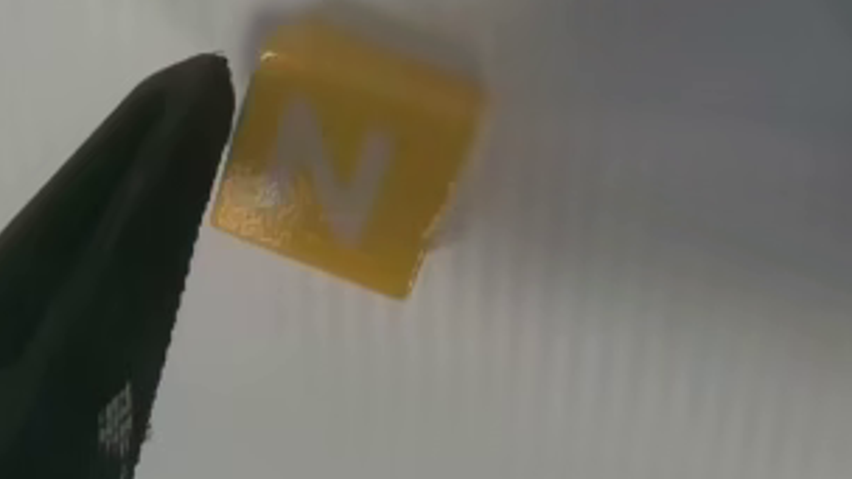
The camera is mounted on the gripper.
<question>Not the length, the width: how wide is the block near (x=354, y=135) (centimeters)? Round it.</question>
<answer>3 cm</answer>
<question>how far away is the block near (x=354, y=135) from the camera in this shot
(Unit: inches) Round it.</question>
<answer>5 in</answer>
